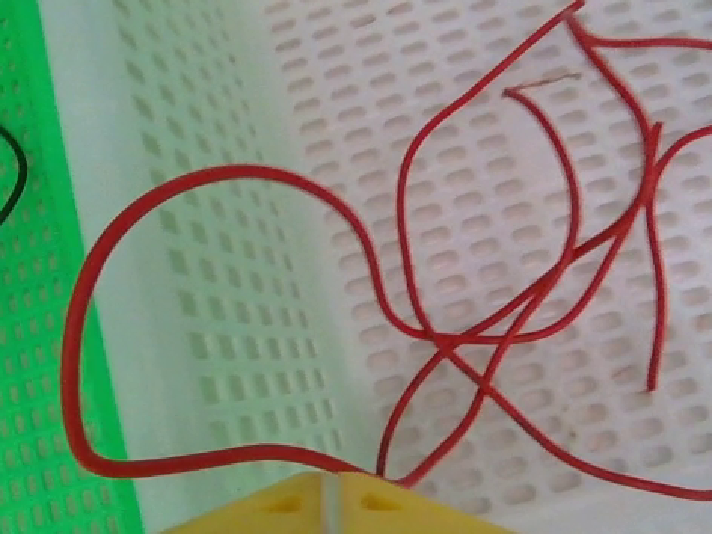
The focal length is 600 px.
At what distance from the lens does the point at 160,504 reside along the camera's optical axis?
0.361ft

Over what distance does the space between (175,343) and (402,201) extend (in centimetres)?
11.5

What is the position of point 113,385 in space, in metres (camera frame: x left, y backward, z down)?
(0.048, -0.115, 0.024)

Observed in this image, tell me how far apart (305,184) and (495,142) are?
0.237ft

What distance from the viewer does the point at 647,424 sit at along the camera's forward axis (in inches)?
7.88

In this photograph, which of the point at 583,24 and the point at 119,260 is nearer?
the point at 119,260

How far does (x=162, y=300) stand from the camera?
131mm

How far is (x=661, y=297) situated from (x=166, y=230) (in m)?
0.16

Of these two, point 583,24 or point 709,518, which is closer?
point 709,518

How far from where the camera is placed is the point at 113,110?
14.0cm

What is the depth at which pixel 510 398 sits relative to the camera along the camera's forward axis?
0.20 metres

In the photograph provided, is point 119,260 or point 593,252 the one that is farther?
point 593,252

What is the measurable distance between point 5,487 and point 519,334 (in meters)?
0.20

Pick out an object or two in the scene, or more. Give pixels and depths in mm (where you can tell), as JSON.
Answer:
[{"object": "red cable", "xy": [214, 175]}, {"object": "white basket", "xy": [214, 299], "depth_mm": 152}]

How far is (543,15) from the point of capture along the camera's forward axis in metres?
0.23

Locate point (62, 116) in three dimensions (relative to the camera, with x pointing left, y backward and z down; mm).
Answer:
(66, -130, -34)

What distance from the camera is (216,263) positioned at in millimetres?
160

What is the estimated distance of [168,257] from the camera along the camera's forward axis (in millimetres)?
139
